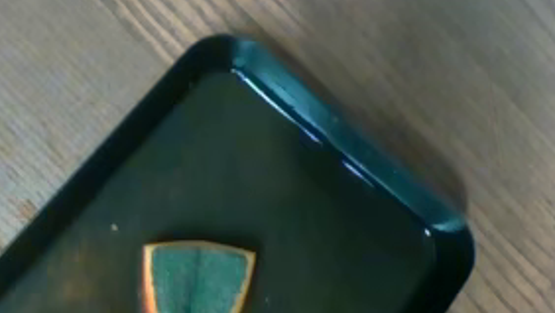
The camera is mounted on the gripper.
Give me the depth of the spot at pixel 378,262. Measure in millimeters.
365mm
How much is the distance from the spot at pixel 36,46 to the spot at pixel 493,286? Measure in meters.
0.293m
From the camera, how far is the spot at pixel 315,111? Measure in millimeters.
353mm
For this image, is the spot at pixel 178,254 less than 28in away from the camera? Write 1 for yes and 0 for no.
1
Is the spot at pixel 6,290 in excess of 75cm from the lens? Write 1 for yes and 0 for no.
0
